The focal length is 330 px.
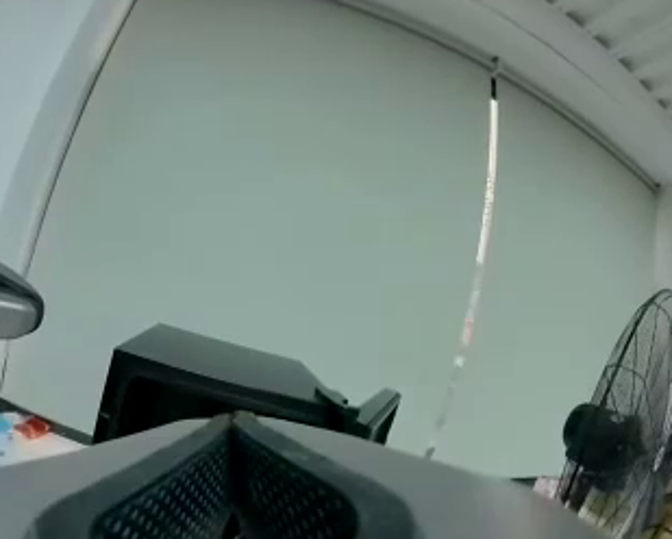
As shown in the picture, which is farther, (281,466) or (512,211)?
(512,211)

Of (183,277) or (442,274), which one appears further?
(442,274)

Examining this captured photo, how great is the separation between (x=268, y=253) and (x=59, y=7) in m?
1.150

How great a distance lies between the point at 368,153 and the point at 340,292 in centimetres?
51.6

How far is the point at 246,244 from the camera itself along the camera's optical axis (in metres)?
1.037

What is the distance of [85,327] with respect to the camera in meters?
0.856

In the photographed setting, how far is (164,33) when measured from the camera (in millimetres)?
938

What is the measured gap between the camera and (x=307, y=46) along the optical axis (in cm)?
112.4

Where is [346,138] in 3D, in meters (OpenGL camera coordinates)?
(0.053, 0.475, -1.163)

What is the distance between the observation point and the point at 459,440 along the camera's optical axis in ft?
4.381

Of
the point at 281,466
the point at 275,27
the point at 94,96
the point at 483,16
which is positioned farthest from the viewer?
the point at 483,16

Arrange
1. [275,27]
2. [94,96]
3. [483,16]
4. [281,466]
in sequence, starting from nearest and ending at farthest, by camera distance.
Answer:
[281,466] → [94,96] → [275,27] → [483,16]

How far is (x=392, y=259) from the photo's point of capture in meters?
1.214

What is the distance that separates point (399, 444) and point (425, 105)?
52.44 inches

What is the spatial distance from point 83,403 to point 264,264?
2.586 feet

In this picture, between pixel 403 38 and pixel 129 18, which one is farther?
pixel 403 38

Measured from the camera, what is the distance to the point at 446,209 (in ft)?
4.270

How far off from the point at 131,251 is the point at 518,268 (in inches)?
60.66

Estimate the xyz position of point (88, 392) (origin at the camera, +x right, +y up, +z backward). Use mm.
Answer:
(-793, -434, -853)

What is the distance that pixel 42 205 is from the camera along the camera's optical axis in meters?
0.791

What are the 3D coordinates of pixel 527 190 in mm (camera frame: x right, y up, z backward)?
(888, 343, -1466)

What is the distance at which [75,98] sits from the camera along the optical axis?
795 mm

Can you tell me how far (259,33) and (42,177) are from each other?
0.964 meters
